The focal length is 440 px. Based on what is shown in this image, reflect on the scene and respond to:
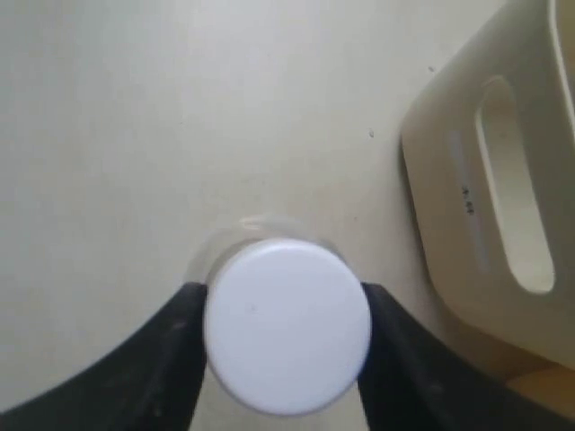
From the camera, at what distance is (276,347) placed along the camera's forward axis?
8.9 centimetres

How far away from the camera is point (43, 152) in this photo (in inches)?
9.39

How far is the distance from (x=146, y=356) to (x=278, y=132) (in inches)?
7.50

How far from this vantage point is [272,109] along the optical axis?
25.8 cm

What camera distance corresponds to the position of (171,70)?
25.3 centimetres

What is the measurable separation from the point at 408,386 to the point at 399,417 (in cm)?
1.5

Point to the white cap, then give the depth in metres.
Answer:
[287,337], 0.090 metres

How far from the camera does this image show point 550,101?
13.4 centimetres

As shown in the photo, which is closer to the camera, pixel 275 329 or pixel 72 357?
pixel 275 329

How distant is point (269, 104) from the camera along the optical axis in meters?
0.26

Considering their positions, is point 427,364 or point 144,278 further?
point 144,278

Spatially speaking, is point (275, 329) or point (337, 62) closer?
point (275, 329)

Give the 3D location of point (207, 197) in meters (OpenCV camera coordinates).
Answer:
(-0.044, 0.000, 0.246)

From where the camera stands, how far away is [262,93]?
0.26 metres

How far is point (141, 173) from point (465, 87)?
0.17m

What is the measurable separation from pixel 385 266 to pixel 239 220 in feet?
0.29

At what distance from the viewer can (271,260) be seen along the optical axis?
0.308 feet

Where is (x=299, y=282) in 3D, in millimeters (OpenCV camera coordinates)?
(3, 18, 94)
